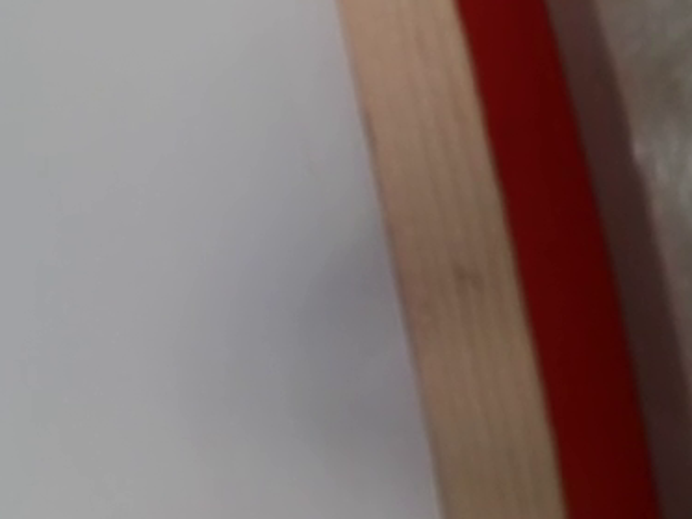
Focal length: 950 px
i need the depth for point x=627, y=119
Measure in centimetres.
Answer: 10.6 centimetres.
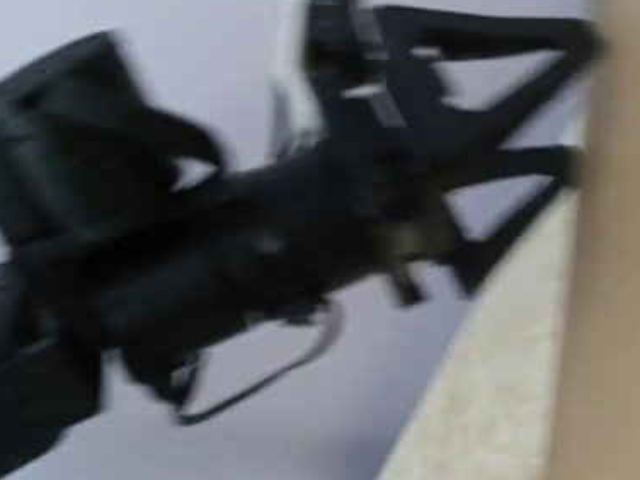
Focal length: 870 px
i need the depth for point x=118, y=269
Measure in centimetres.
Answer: 31.2 centimetres.
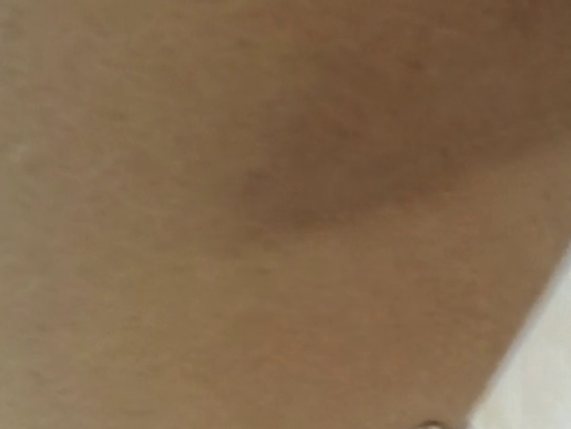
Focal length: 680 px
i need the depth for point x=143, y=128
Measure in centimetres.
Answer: 11.8 centimetres.
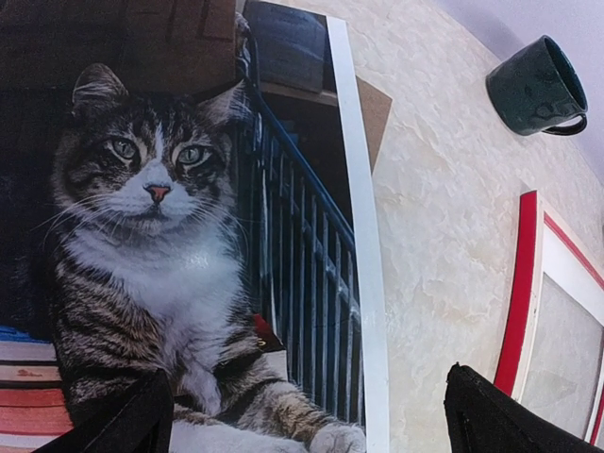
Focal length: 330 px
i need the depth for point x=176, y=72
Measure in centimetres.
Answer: 16.4 centimetres.
